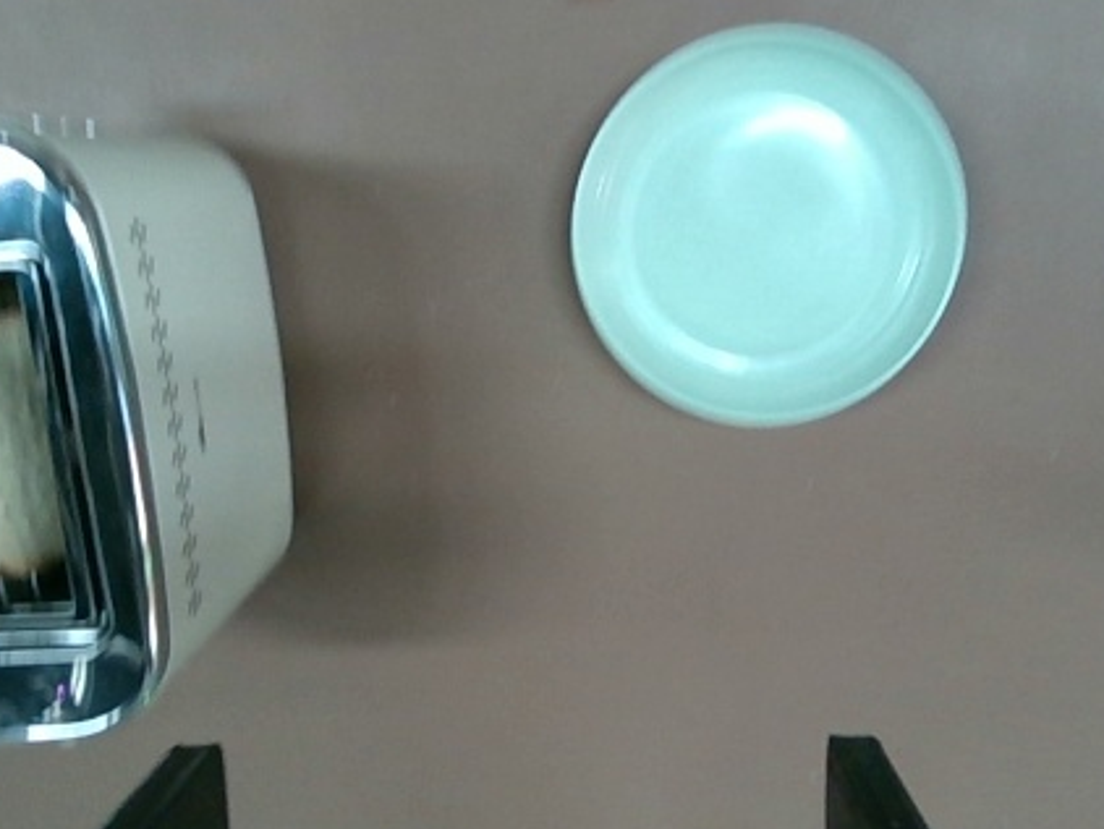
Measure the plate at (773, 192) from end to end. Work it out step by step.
Actual size ≈ 20.5 cm
Opposite edges: (767, 24), (767, 424)
Size in the image = 424 - 24 = 400 px
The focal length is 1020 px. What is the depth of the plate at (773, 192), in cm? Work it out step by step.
Distance = focal length * actual size / size in the image = 1020 * 20.5 / 400 = 52.3 cm
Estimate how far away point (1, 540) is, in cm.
38.4
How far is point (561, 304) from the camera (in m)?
0.551
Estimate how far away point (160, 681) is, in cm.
41.3
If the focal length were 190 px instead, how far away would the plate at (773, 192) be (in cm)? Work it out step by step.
Distance = focal length * actual size / size in the image = 190 * 20.5 / 400 = 9.7 cm
